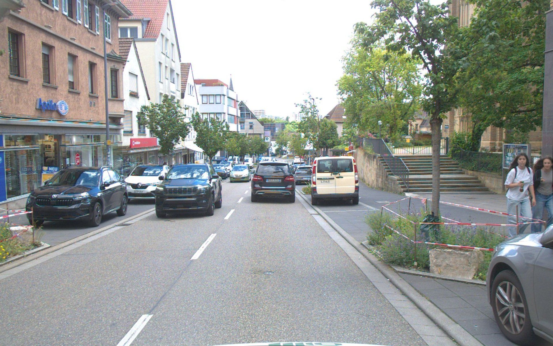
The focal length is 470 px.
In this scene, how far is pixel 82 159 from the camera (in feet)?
78.5

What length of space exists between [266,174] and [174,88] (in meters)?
34.9

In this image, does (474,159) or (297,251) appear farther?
(474,159)

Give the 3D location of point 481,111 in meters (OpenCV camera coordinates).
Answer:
(9.30, -2.59, 21.55)

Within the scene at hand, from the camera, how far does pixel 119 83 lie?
89.3 ft

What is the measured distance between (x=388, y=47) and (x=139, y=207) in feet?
42.4

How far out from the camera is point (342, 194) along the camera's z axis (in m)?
17.8

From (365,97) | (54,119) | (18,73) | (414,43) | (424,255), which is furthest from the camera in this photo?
(365,97)

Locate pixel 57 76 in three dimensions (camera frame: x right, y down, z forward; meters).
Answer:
(-9.62, -3.84, 20.02)

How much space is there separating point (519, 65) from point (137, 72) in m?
27.5

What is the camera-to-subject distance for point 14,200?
16.4m

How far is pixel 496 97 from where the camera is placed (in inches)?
816

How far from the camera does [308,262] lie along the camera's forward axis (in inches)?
301

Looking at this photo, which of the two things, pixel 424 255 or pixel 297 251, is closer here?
pixel 424 255

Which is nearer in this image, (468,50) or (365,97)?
(468,50)

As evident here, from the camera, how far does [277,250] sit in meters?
8.69

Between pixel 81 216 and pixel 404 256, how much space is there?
8567 millimetres

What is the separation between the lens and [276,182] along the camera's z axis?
1917 cm

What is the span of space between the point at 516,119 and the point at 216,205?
505 inches

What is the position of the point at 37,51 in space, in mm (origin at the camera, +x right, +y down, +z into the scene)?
(-9573, -4434, 18269)

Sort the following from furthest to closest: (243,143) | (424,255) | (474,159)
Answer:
(243,143), (474,159), (424,255)

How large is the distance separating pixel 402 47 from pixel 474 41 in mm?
1169

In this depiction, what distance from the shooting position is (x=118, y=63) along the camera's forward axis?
1064 inches
